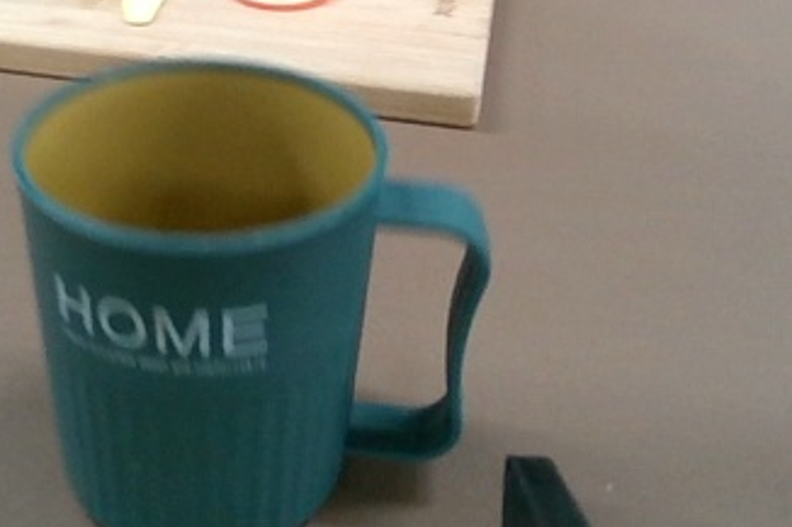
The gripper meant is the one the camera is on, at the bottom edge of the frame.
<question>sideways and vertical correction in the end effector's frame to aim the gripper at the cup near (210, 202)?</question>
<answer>0.3 in left, then 1.7 in up.</answer>
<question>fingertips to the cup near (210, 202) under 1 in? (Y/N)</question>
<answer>N.</answer>
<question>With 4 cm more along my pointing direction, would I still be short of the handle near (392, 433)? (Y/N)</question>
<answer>Y.</answer>
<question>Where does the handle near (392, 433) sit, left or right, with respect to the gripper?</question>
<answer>right</answer>
